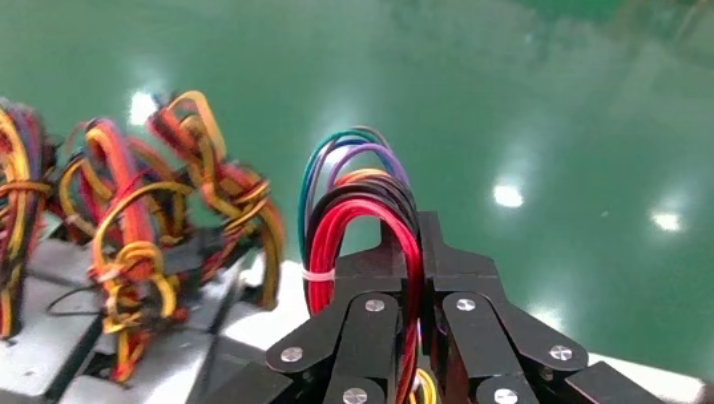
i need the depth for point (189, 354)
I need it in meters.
0.347 meters

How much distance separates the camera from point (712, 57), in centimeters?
318.1 centimeters

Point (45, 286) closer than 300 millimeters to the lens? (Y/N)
N

